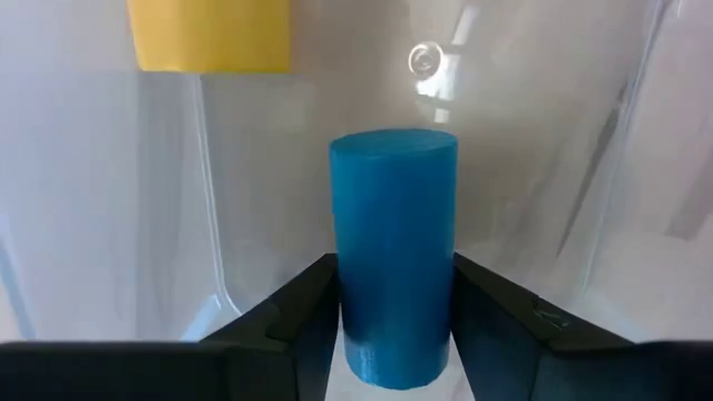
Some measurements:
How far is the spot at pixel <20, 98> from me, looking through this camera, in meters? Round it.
0.08 meters

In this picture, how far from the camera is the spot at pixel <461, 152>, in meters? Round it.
0.09 meters

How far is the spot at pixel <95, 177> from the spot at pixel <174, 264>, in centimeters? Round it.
3 centimeters

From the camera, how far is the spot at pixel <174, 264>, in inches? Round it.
4 inches

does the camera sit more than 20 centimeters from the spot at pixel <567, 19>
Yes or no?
no

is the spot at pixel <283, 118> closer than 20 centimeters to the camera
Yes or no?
yes

